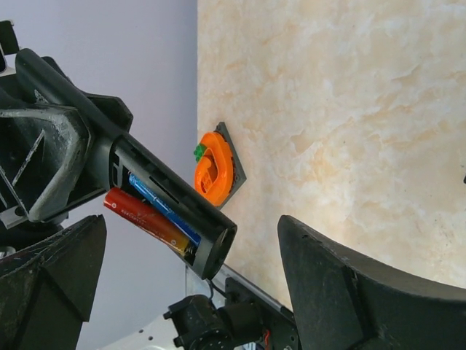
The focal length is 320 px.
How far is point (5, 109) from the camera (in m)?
0.165
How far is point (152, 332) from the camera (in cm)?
44.4
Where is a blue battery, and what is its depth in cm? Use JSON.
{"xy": [139, 185], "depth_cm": 13.0}
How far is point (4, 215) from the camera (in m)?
0.183
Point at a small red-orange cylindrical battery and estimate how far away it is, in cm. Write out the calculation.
Pixel: (139, 213)
Endpoints: (108, 193), (193, 248)
Size in the image = √((193 - 108)² + (248 - 193)²) = 101 px
Actual size ≈ 4.3 cm
Depth = focal length × actual size / size in the image = 320 × 4.3 / 101 = 13.6 cm
